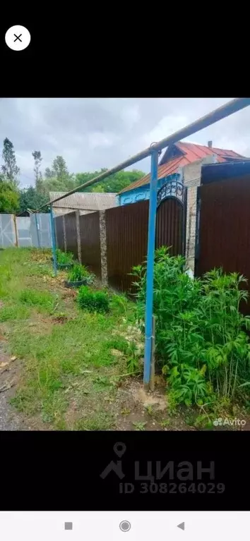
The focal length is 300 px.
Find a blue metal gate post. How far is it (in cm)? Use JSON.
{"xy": [150, 266], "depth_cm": 285.7}
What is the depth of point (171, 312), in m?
3.021
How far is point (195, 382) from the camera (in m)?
2.724
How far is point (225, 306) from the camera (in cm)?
276.7
